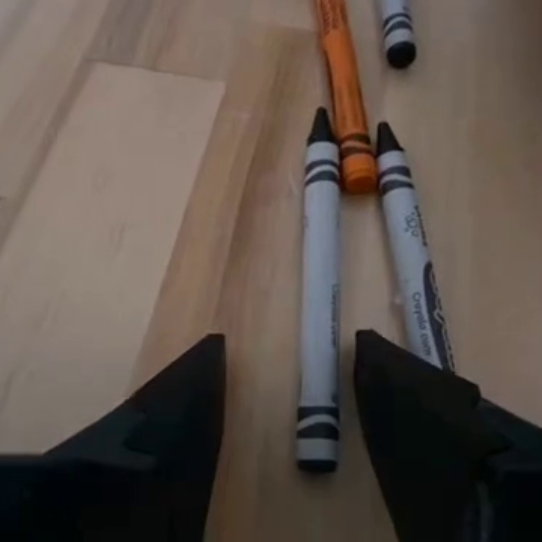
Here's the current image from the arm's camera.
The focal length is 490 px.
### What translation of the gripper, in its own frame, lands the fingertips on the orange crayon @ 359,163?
17 millimetres right / 40 millimetres up / 31 millimetres forward

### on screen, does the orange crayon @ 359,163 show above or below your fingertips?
Above

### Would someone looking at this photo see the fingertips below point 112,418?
No

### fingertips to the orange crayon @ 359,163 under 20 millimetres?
No

